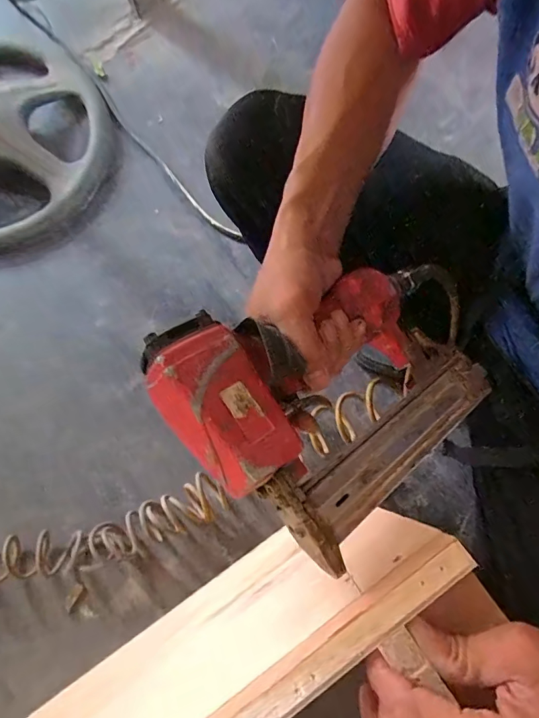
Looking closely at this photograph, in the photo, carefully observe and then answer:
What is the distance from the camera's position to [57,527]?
66.5 centimetres

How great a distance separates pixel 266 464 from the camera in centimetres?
22.5

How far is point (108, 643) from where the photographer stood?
620mm

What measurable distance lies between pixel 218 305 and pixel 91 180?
35.3 cm

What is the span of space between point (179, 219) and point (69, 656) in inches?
30.41

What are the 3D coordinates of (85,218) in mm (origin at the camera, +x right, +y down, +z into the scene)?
(-362, -275, 813)

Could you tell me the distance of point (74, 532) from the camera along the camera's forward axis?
25.50 inches

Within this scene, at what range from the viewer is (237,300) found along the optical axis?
2.495 feet

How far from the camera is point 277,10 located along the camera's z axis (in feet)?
3.386

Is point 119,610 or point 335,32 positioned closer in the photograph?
point 335,32

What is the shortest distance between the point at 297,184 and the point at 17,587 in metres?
0.732

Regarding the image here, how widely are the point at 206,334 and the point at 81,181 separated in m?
0.721

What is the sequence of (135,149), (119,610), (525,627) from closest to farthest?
(525,627)
(119,610)
(135,149)

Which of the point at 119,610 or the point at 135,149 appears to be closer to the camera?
the point at 119,610

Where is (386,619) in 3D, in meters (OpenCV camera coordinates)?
(0.062, 0.139, 0.213)

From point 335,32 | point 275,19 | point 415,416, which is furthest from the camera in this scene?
point 275,19

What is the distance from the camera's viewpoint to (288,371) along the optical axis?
0.842 feet

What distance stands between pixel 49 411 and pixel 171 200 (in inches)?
17.97

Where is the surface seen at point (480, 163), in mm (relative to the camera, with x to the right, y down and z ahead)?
(420, -388, 835)

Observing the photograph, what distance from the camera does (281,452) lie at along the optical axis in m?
0.231

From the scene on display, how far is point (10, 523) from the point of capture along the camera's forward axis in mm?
647

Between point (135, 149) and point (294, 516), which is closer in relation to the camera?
point (294, 516)

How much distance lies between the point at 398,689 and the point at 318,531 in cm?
8.0
